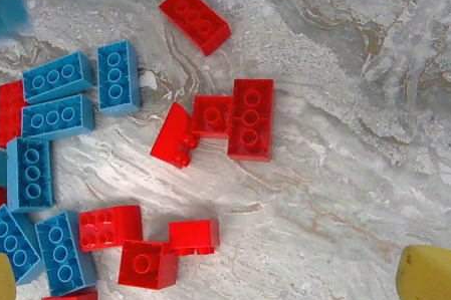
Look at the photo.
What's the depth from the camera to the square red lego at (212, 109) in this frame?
31.9 centimeters

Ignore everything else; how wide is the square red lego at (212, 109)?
2.9 centimeters

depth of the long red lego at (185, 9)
35.4 centimeters

